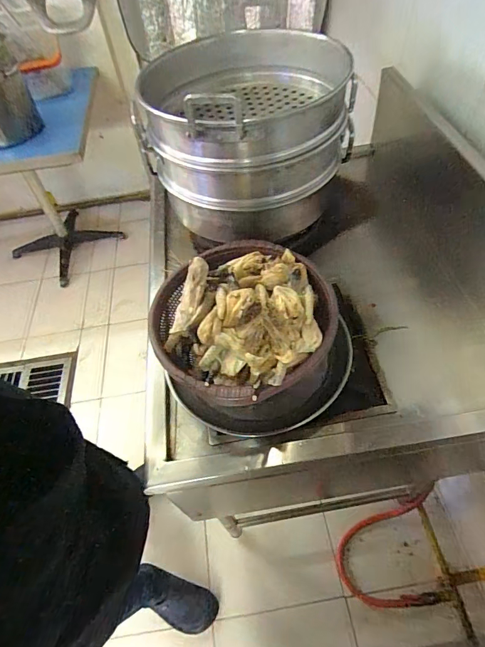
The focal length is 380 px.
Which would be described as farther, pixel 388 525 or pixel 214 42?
pixel 388 525

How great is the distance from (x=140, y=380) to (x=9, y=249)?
1.488 m

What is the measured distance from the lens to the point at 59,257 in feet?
7.604

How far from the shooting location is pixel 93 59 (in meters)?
2.148

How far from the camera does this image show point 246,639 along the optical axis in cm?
109.8

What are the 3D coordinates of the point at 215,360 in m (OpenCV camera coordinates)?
(-0.042, 0.057, 0.576)

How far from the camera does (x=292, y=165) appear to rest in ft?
2.305

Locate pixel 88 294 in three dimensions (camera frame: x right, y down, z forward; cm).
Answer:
(-87.9, -16.6, 214.3)

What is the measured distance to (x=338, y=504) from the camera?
113.3 centimetres

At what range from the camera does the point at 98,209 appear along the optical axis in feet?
8.724

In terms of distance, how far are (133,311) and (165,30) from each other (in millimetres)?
1558

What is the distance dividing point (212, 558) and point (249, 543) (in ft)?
0.436

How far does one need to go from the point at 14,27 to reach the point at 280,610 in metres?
2.777

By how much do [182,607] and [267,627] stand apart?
0.847ft

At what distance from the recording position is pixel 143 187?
2.491m

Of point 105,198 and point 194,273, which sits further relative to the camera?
point 105,198

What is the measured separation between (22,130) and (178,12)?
111.9cm

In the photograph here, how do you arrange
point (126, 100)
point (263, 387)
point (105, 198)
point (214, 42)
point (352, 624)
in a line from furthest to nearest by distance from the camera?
point (105, 198) → point (126, 100) → point (352, 624) → point (214, 42) → point (263, 387)

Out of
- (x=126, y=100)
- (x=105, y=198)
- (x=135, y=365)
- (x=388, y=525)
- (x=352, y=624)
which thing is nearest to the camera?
(x=352, y=624)

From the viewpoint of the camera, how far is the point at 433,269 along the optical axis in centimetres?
81.8

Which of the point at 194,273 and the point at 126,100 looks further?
the point at 126,100

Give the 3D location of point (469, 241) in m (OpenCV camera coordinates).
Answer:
(0.446, -0.162, 0.742)

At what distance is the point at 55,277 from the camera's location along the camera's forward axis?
2.249 meters
